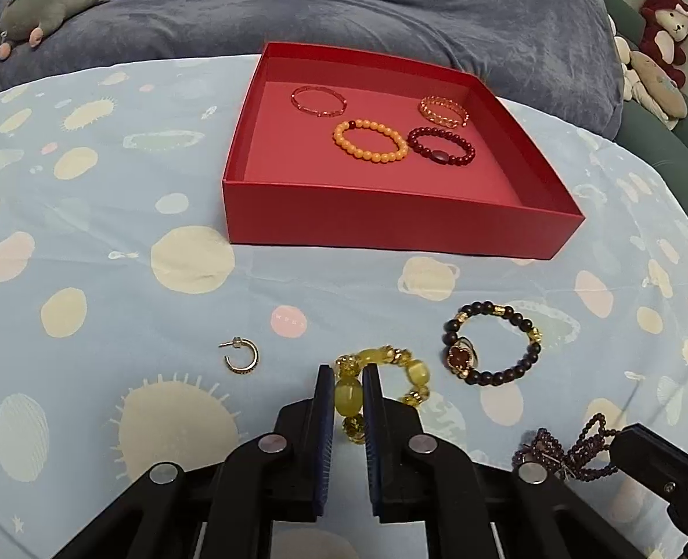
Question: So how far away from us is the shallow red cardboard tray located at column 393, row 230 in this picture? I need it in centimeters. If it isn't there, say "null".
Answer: About 20.9 centimetres.

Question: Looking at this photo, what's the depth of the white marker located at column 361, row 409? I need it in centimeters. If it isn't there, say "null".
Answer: null

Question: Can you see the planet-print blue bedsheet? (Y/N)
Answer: Y

